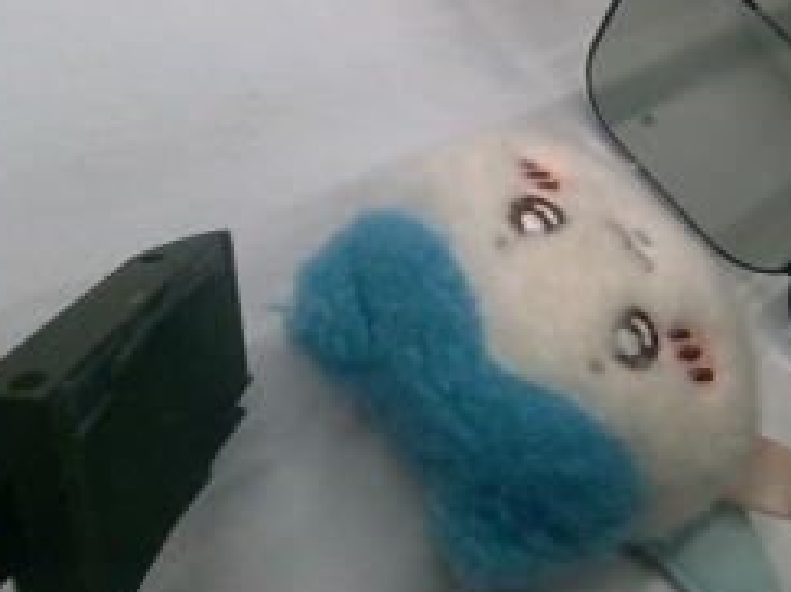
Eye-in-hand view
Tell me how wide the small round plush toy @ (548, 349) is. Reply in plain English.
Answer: That'd be about 5.1 cm.
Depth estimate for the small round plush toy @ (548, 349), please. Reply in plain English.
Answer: That's 8.4 cm.
